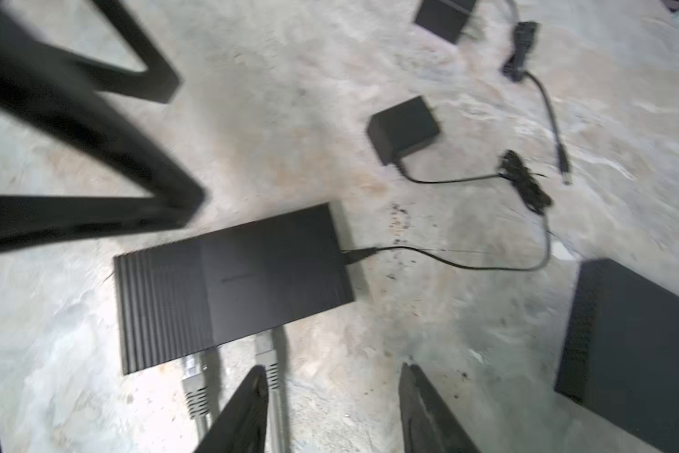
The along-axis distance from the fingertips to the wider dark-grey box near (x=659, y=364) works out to 7.9 cm.
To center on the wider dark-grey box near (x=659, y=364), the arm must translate right.
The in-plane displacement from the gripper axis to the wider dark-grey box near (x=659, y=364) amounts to 22.7 cm to the right and 10.0 cm down.
